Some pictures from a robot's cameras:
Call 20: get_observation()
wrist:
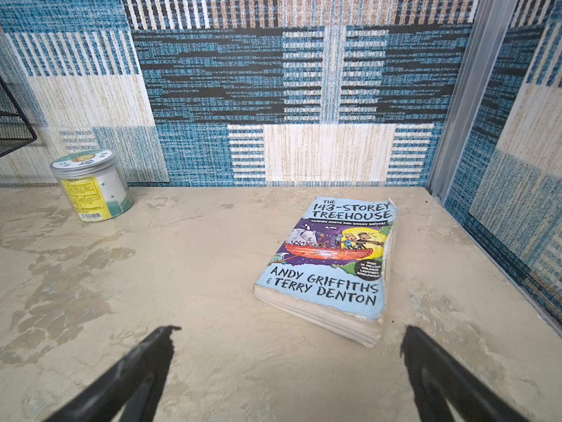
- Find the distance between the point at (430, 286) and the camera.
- 265 mm
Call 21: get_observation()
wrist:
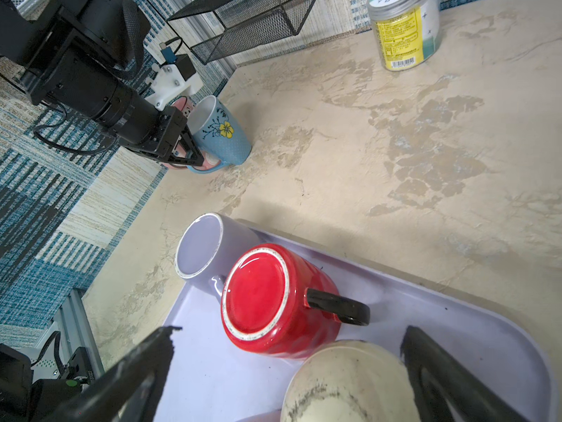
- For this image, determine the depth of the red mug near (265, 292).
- 191 mm
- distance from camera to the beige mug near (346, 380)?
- 133 mm
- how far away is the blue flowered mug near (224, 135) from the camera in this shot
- 405 mm
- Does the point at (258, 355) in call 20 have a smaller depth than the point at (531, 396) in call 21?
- no
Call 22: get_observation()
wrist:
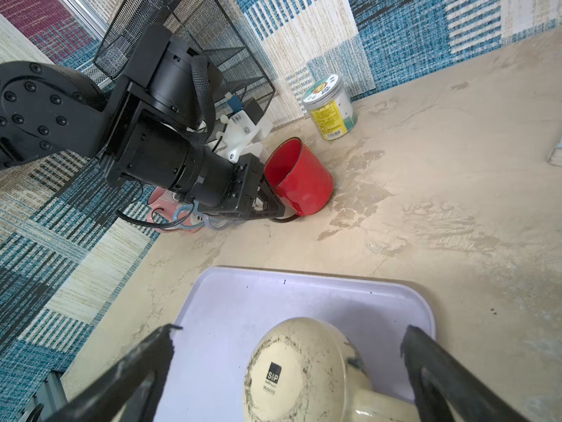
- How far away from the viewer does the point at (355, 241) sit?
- 307 mm
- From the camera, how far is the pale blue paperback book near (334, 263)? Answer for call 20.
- 261 mm
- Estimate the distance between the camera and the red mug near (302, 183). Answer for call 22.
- 336 mm
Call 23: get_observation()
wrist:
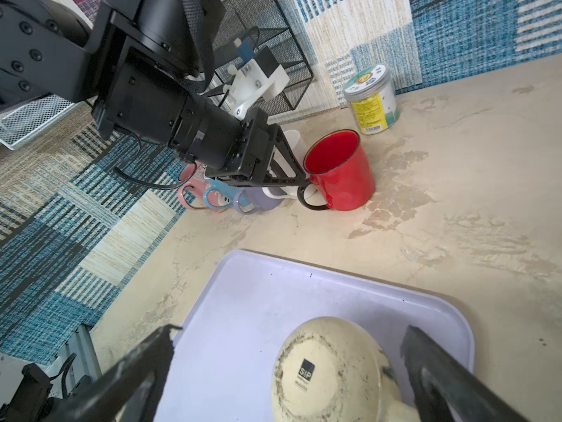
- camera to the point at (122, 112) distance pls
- 188 mm
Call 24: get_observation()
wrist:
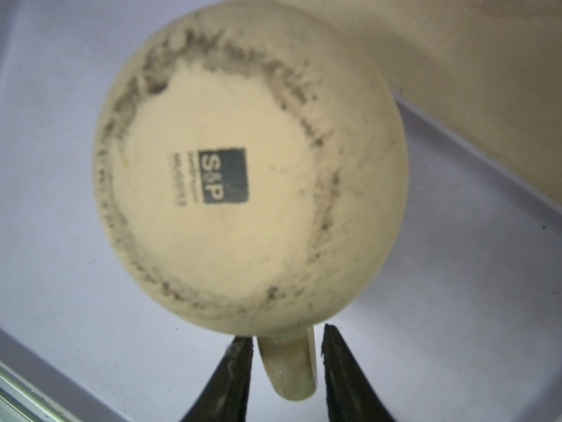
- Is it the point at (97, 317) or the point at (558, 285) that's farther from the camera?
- the point at (97, 317)
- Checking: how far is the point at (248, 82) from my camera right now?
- 49 mm
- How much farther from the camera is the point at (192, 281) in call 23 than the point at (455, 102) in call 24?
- 366 mm
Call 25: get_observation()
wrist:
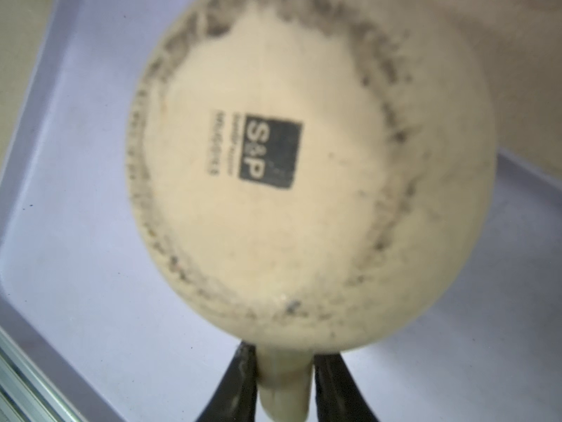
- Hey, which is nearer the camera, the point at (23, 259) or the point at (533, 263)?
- the point at (533, 263)
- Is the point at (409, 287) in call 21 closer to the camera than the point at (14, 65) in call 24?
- no
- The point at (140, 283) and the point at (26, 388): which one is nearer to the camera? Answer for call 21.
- the point at (26, 388)
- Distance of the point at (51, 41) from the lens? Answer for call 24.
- 145 mm
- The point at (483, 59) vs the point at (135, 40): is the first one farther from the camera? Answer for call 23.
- yes
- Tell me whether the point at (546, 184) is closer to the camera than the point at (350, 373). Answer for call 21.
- no
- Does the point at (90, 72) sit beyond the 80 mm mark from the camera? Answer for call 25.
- yes
